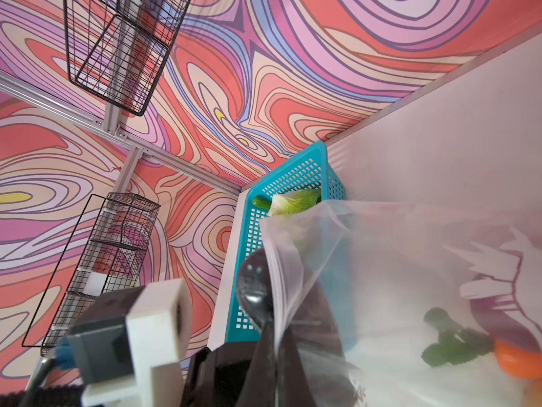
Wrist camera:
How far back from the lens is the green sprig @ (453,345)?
Its depth is about 224 millimeters.
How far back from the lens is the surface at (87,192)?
Its depth is about 671 millimeters.
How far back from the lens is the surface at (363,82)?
Its depth is about 446 millimeters.
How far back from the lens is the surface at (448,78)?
Its depth is about 386 millimeters.
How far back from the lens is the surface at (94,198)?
Its depth is about 672 millimeters.
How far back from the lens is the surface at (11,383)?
Its depth is about 514 millimeters.
